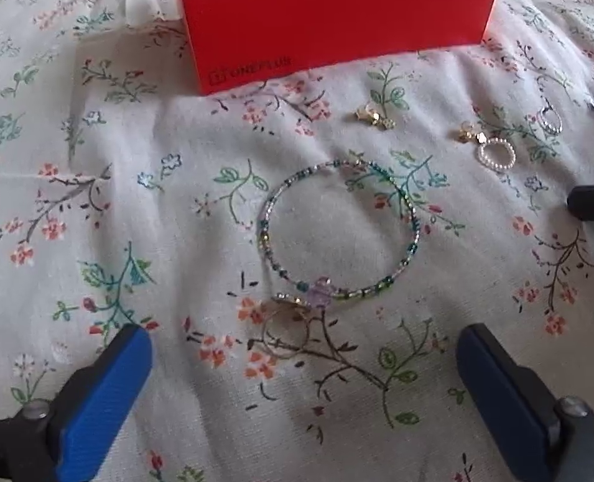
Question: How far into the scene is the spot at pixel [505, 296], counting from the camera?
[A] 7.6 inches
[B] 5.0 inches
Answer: B

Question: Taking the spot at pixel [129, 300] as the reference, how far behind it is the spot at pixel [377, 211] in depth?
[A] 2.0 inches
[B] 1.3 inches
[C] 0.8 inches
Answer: C

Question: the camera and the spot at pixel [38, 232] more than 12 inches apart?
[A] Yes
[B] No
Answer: B

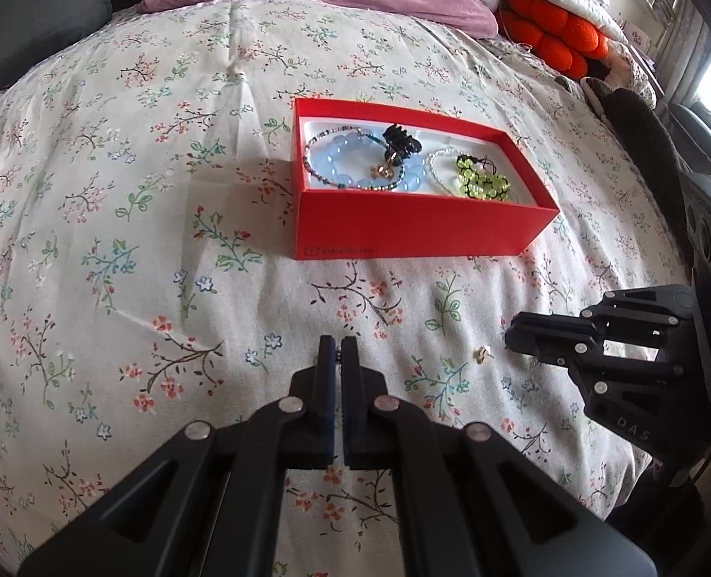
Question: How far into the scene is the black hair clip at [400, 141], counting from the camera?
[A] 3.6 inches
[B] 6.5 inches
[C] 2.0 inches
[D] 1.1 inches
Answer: B

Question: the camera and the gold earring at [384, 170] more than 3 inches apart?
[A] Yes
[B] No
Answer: A

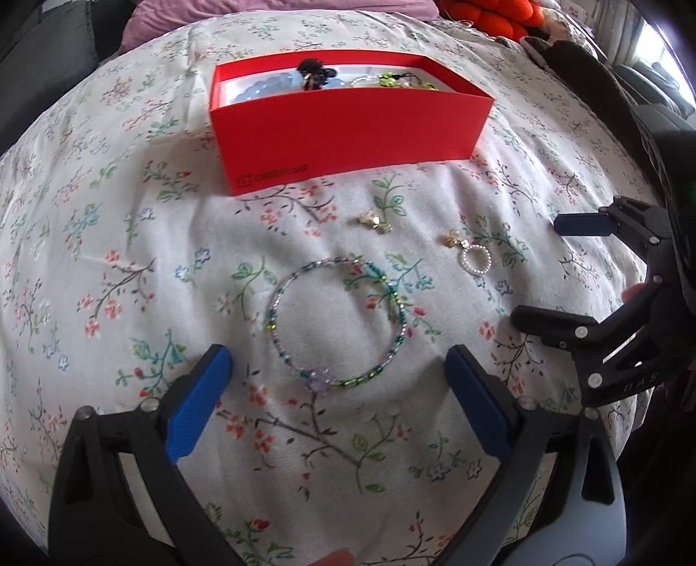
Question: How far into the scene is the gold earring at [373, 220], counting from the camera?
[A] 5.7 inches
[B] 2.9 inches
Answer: A

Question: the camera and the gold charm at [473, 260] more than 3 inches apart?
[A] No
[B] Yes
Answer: B

